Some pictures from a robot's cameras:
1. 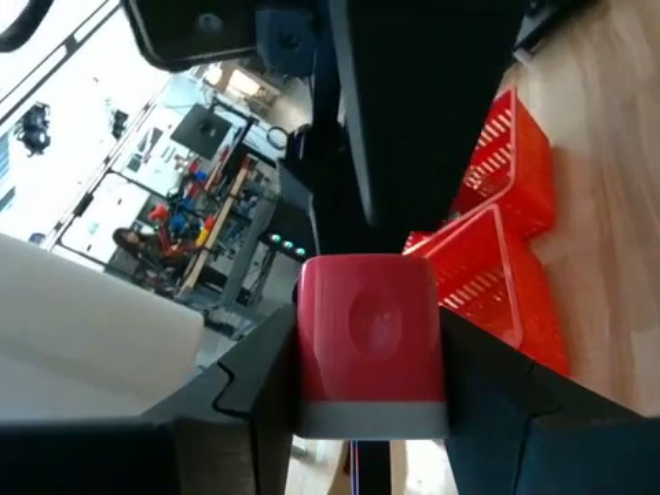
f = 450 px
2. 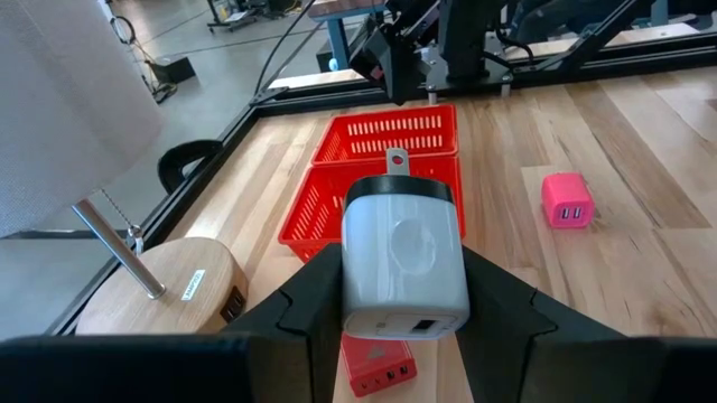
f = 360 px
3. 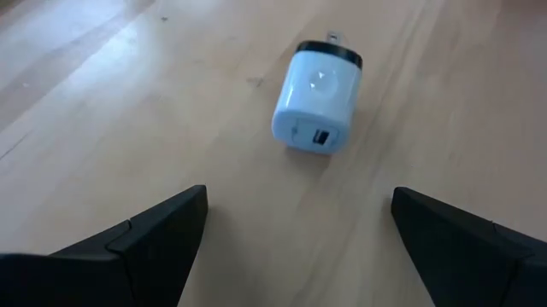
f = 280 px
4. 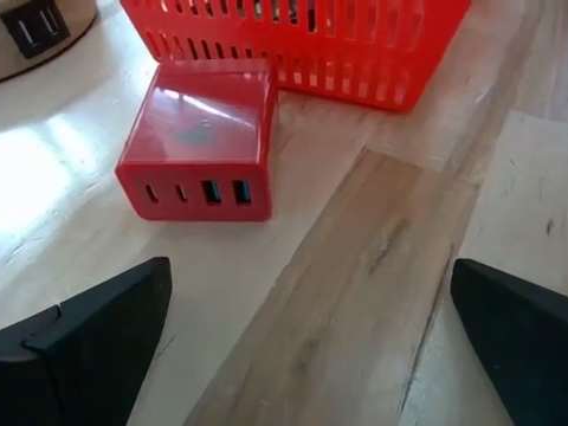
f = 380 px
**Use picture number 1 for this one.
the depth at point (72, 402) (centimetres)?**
I'd say 27.6 centimeters.

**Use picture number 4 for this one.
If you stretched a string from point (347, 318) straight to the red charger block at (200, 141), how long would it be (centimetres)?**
About 6.2 centimeters.

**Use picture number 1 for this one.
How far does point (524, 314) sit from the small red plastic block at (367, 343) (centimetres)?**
Roughly 17.6 centimeters.

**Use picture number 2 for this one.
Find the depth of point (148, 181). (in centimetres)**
Approximately 246.7 centimeters.

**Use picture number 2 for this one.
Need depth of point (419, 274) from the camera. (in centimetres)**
Looks like 8.5 centimeters.

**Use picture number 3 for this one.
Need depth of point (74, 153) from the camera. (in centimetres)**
That's 13.1 centimeters.

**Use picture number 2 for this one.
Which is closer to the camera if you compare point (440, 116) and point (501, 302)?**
That's point (501, 302).

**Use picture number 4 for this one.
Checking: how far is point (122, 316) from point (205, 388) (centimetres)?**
Roughly 2.5 centimeters.

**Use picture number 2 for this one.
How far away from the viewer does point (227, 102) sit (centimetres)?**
Around 307.8 centimeters.

